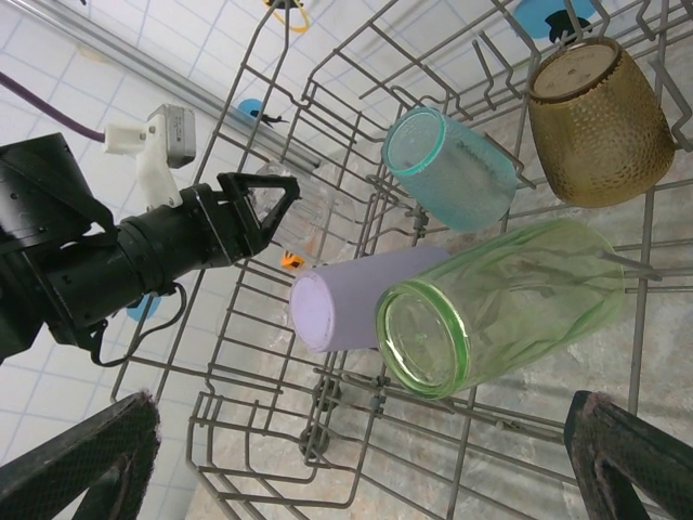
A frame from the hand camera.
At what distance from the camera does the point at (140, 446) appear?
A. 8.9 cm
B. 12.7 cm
A.
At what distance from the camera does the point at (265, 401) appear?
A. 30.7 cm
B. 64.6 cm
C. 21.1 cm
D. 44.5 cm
B.
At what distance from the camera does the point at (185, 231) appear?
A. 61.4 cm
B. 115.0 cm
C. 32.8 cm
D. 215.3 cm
C.
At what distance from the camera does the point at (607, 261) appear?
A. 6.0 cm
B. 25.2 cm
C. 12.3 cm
B.
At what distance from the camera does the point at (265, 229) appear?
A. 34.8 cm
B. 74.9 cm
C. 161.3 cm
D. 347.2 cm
A.
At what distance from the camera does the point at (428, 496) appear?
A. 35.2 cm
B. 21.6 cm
A.
